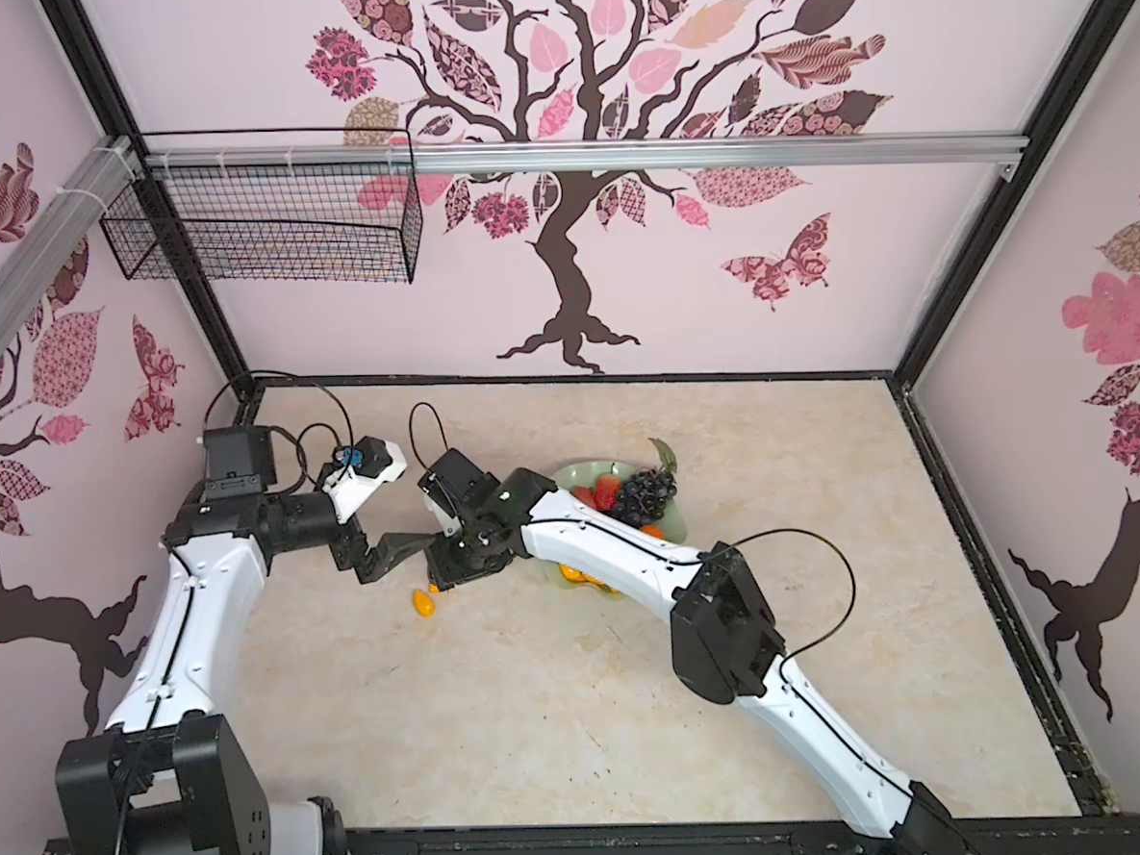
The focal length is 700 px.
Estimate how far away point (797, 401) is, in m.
1.207
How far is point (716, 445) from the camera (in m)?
1.152
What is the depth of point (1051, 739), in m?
0.853
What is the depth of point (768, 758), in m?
0.825
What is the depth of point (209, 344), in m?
1.152
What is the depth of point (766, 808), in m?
0.806
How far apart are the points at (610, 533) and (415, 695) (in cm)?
39.7
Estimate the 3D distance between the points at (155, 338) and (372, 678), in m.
0.575
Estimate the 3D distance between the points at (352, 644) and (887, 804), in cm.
64.5
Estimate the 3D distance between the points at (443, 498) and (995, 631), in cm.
76.1
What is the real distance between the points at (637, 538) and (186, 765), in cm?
40.1
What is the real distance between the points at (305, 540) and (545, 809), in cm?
41.9
